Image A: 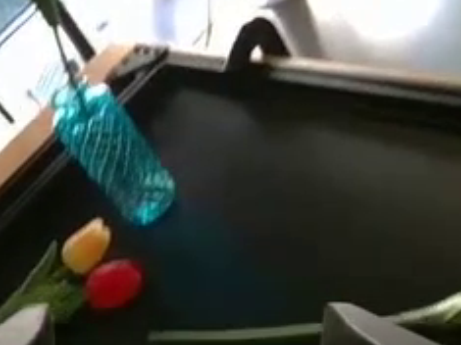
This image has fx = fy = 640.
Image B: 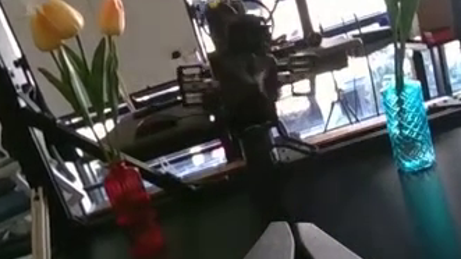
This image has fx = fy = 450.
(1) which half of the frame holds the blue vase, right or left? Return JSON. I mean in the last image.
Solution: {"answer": "right"}
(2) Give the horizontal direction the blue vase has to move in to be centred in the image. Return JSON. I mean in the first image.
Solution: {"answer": "right"}
